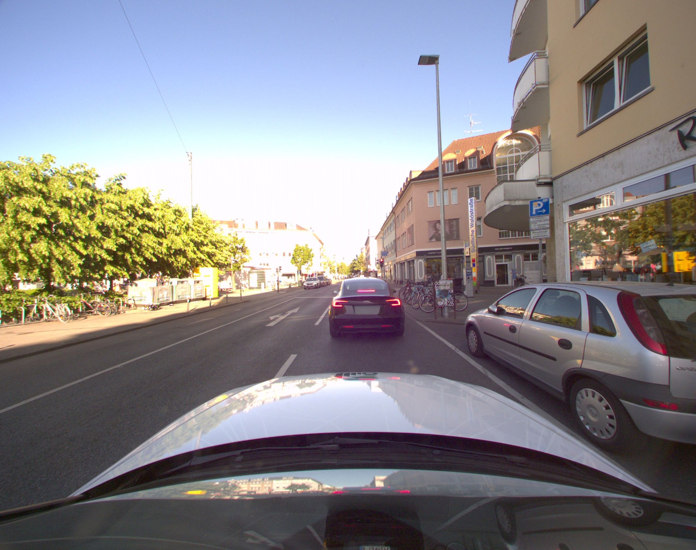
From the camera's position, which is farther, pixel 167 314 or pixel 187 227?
pixel 187 227

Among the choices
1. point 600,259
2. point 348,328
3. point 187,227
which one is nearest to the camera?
point 348,328

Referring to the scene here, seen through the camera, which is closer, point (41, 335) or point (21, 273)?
point (41, 335)

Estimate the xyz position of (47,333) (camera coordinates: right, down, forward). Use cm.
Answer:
(-975, 189, 830)

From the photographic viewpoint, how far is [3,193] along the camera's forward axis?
379 inches

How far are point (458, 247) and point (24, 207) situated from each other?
2788 centimetres

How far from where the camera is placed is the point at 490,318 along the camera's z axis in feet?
13.4

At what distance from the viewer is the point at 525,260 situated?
78.6 feet

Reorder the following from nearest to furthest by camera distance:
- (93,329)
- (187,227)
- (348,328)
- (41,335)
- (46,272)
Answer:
(348,328), (41,335), (93,329), (46,272), (187,227)

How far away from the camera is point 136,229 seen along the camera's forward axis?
1400cm

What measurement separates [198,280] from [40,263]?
26.7 ft

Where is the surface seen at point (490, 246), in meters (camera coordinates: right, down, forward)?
(13.06, -2.50, 24.77)

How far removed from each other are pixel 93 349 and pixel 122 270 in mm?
8995

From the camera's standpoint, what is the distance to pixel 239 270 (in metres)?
34.8

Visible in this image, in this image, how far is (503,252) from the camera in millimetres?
24496

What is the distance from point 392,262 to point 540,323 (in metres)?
40.9

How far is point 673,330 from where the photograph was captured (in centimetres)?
217

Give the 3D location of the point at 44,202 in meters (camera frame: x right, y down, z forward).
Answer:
(-11.81, -2.67, 9.96)

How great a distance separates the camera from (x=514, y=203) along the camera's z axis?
28.6 ft

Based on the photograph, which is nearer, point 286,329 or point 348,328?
point 348,328

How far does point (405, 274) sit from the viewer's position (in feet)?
115

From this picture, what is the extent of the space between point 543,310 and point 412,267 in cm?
2749

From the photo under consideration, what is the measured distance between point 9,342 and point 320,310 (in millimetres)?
9115
